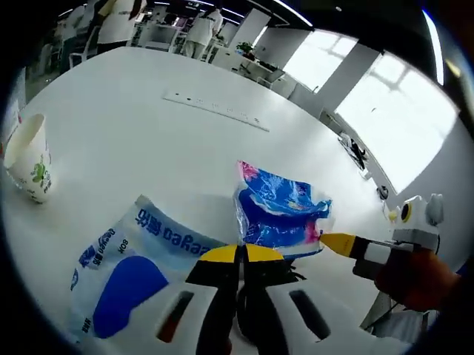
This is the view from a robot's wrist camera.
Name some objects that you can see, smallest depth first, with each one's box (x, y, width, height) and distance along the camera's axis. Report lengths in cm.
1. white power strip: [162, 91, 108, 41]; 31.1 cm
2. green potted plant: [236, 42, 19, 18]; 251.2 cm
3. white chair: [257, 69, 27, 20]; 260.9 cm

